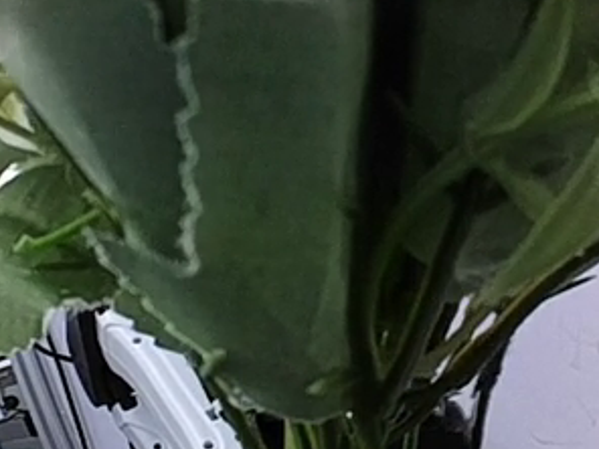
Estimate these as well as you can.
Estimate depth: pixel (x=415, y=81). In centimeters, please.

5.9 centimeters

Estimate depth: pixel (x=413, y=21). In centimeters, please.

5.6 centimeters

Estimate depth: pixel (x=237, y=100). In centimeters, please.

5.4 centimeters

